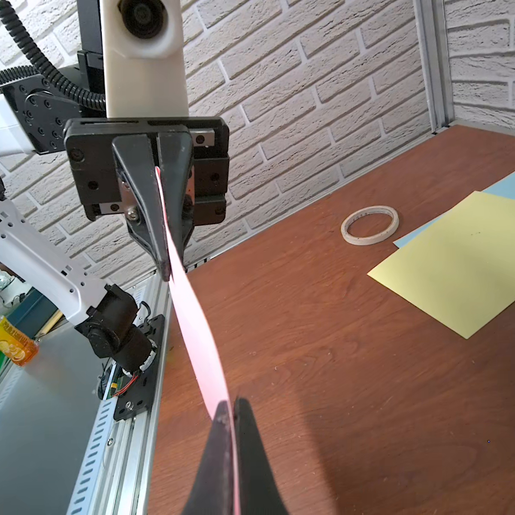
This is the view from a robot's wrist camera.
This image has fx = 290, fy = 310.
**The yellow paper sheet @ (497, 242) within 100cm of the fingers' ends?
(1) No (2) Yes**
(2)

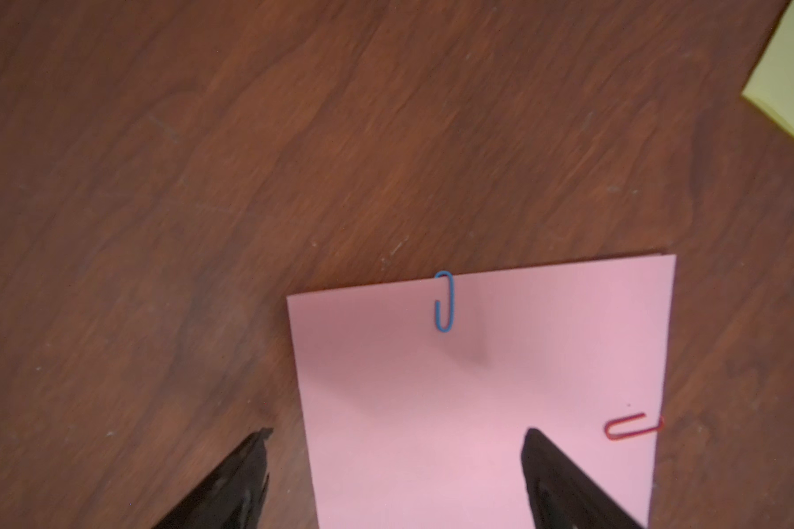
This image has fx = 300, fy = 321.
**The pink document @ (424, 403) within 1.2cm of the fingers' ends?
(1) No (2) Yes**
(1)

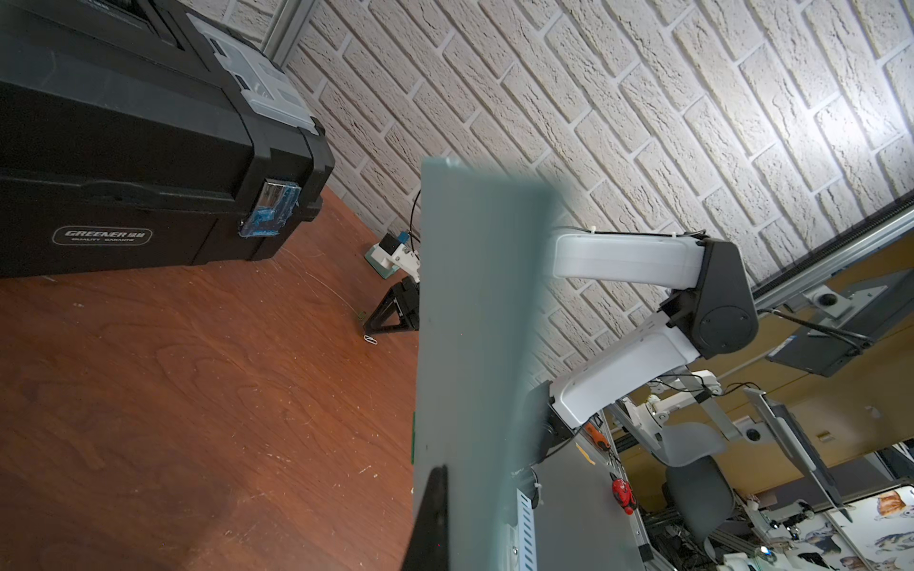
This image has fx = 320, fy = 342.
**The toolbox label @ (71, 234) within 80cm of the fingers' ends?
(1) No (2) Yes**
(2)

